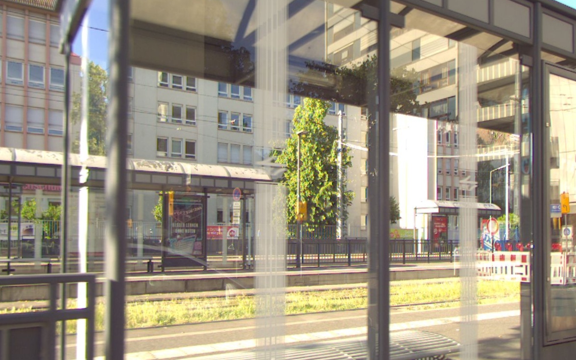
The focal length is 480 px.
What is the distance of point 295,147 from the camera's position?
44605 mm

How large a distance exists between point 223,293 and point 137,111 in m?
37.4

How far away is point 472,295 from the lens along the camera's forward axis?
2894mm

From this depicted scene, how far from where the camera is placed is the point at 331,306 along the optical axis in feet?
32.4

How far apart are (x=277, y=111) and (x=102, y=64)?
784 mm

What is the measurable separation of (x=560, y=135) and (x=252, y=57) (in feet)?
8.19

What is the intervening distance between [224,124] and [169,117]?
19.4 ft

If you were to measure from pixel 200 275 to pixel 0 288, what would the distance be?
14.4 ft

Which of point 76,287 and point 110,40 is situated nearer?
point 110,40

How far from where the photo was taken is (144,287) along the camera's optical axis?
1109cm

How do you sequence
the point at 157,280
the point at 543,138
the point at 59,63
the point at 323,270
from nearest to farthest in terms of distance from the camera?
the point at 59,63 < the point at 543,138 < the point at 157,280 < the point at 323,270

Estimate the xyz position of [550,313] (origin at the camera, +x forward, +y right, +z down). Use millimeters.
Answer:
(3368, 1818, 896)

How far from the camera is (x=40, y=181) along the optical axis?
1280cm

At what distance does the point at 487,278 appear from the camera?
15.6 m

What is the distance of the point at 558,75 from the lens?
141 inches

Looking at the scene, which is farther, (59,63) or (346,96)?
(346,96)

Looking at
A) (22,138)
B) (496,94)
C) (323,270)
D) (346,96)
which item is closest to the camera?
(346,96)

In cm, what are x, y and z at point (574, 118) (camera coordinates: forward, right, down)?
(366, 208, -42)

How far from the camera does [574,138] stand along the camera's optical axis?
3668 millimetres

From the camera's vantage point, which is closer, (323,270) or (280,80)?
(280,80)

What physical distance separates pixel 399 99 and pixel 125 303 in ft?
23.7

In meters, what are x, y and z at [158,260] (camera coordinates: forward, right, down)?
(14.35, -3.94, 2.35)

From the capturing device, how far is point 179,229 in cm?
1480
